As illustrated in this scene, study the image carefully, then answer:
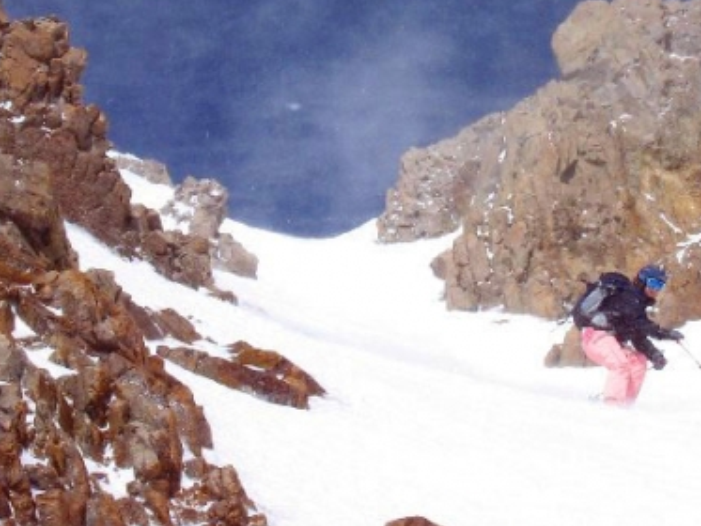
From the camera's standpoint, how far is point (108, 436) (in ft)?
50.3

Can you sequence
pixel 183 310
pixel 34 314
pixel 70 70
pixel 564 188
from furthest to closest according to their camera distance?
pixel 564 188, pixel 70 70, pixel 183 310, pixel 34 314

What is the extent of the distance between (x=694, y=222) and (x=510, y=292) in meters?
10.9

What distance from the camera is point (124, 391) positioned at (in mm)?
16448

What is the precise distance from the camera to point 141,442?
599 inches

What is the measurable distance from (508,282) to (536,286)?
8.03ft

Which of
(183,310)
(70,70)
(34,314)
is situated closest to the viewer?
(34,314)

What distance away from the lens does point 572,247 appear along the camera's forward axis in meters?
76.6

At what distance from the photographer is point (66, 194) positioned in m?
36.5

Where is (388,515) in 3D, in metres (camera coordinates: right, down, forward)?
(0.45, 2.90, 16.29)

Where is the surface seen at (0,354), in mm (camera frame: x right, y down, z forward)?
(-3700, 951, 15306)

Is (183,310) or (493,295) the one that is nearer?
(183,310)

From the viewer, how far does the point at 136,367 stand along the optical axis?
17.8 meters

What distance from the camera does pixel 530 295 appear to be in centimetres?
7561

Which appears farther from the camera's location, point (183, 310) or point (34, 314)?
point (183, 310)

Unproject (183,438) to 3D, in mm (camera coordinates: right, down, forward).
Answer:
(-1943, 2046, 16760)

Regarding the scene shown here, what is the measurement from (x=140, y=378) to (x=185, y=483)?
227 cm

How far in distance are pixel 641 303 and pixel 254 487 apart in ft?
37.8

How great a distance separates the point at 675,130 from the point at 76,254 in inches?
2213

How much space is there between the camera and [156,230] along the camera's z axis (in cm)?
4069

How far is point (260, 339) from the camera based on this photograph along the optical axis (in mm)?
28335

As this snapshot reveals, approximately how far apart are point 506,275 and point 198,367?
5662 centimetres
